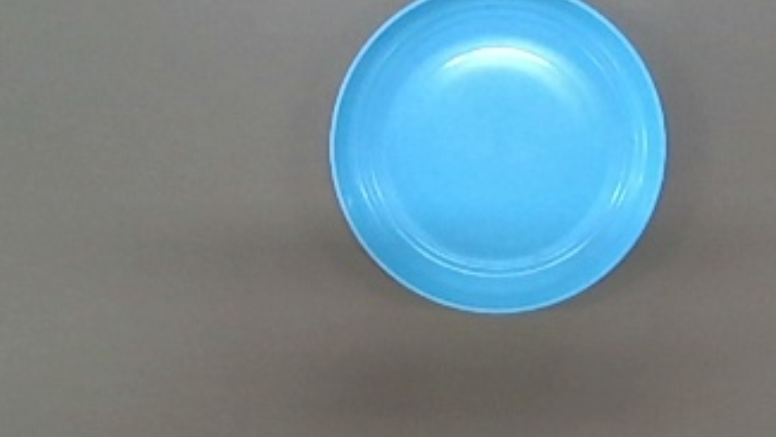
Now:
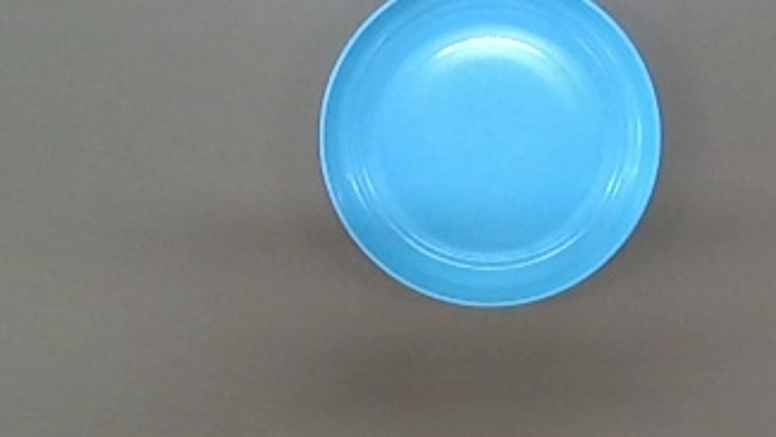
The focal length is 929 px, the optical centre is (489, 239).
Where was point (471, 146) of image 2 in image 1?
[479, 155]
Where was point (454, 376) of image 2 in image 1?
[460, 381]
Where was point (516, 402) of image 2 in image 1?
[521, 408]
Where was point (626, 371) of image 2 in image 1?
[630, 378]
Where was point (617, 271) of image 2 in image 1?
[621, 278]
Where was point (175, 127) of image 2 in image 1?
[188, 134]
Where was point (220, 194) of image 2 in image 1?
[231, 200]
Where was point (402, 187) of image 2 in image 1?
[410, 194]
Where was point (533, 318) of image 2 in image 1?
[539, 325]
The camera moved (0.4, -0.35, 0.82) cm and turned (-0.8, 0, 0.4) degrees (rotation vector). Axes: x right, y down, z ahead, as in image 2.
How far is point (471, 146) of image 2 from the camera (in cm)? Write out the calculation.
Match in image 1: (479, 155)
Lens distortion: small
Without the rotation = (479, 155) rotated by (0.8, 0, -0.4) degrees = (478, 142)
Parallax in x = 478 − 471 = 7 px, too small to triangulate
Depth by eye ≈ 55.6 cm
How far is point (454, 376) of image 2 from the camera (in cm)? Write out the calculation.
Match in image 1: (460, 381)
Lens distortion: small
Without the rotation = (460, 381) rotated by (0.8, 0, -0.4) degrees = (461, 368)
Parallax in y = 368 − 376 = -8 px, too small to triangulate
Depth by eye ≈ 59.6 cm
